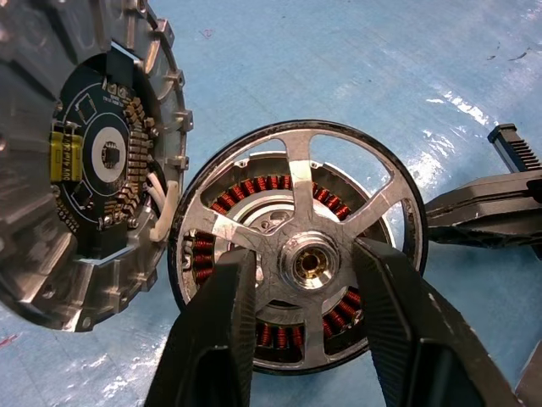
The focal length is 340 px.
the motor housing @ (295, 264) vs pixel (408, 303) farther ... the motor housing @ (295, 264)
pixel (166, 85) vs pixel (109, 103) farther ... pixel (166, 85)
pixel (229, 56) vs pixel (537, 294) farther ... pixel (229, 56)
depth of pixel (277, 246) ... 0.096 metres
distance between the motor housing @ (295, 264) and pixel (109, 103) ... 0.072 metres
